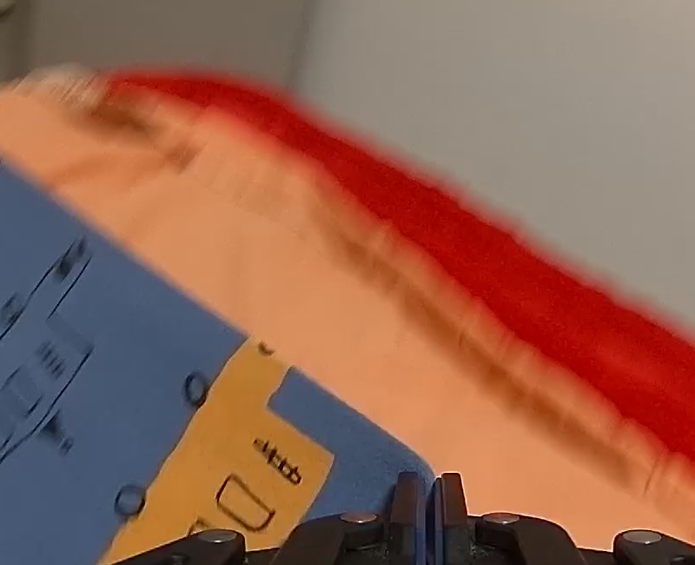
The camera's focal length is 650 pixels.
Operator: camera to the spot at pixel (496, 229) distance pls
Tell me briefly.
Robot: Roughly 0.46 m from the viewpoint.
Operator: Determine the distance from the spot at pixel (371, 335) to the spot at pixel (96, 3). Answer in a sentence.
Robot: It's about 1.56 m.
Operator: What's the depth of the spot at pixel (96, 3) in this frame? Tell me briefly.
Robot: Depth: 1.51 m.
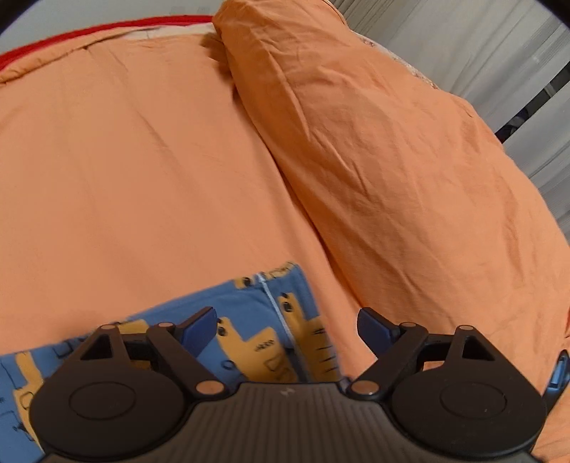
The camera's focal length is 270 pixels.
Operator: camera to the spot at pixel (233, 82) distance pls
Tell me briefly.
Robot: Roughly 0.33 m from the viewpoint.
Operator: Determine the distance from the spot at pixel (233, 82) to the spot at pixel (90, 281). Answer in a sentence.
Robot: It's about 0.32 m.
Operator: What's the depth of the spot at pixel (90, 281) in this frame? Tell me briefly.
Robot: Depth: 0.15 m.
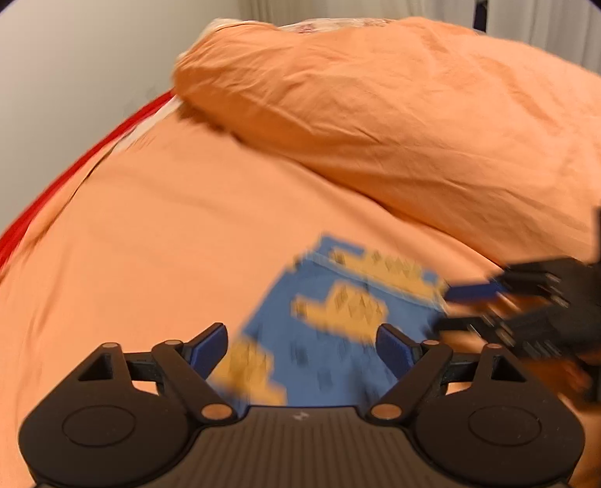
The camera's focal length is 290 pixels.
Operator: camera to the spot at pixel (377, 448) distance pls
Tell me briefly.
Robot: Roughly 0.04 m from the viewpoint.
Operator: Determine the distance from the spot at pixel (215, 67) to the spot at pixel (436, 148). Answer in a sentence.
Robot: It's about 0.31 m.
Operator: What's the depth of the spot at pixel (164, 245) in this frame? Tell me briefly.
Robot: Depth: 0.30 m.
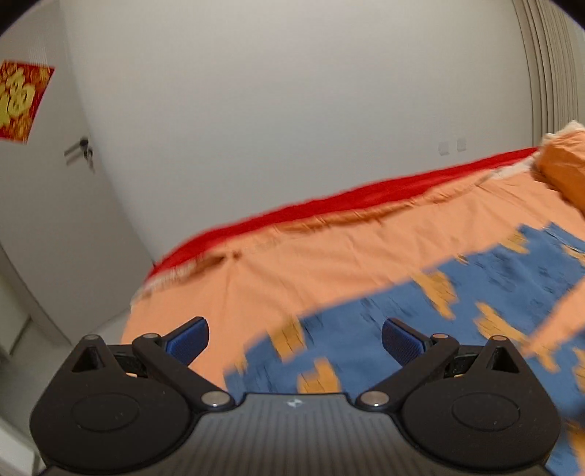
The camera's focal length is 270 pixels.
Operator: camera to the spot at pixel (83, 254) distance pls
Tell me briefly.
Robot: Roughly 1.16 m from the viewpoint.
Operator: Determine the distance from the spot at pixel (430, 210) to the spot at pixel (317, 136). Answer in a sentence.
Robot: It's about 0.96 m.
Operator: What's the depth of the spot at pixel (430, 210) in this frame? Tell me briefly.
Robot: Depth: 0.48 m.
